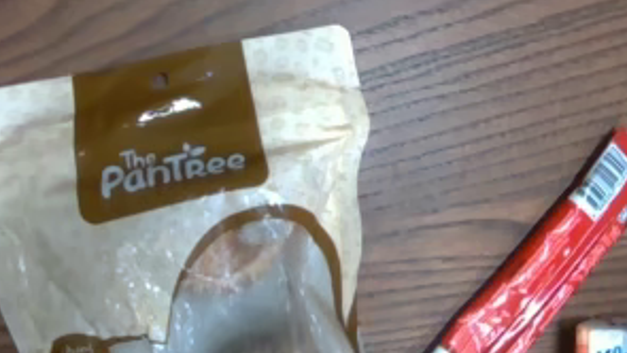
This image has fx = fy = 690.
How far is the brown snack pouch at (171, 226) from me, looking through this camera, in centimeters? 25.7 centimetres
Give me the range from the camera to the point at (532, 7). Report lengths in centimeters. 30.1 centimetres
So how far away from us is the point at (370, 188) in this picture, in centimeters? 29.4 centimetres
